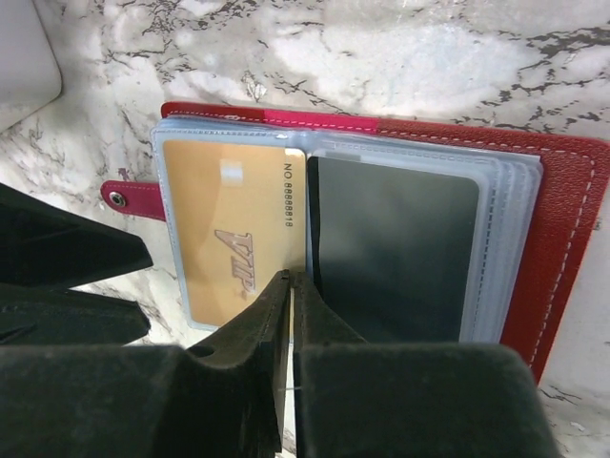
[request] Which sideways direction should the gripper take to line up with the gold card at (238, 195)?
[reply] Left
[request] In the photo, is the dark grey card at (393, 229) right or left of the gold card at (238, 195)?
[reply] Right
